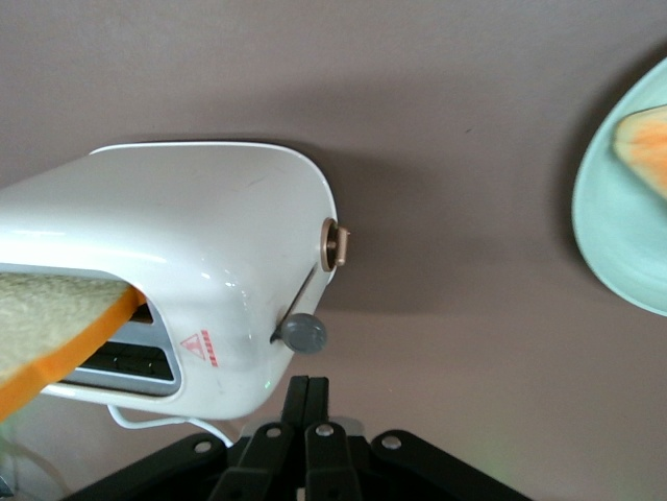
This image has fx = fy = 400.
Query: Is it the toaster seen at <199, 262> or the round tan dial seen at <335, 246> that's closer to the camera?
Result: toaster
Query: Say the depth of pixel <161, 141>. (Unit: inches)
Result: 13.1
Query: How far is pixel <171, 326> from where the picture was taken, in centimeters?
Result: 19.9
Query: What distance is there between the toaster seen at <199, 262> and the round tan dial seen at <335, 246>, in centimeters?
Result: 12.6
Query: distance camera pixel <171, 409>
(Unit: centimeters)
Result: 23.7
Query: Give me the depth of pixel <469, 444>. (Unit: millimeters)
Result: 423
